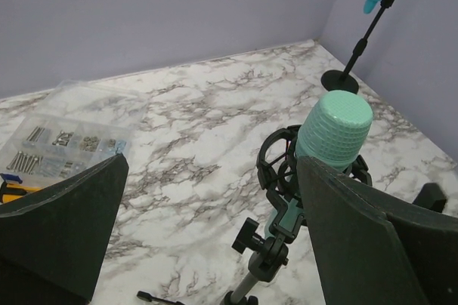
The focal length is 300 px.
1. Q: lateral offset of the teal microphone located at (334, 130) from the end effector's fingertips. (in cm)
Right by 7.6 cm.
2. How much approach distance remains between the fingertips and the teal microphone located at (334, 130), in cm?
3.9 cm.
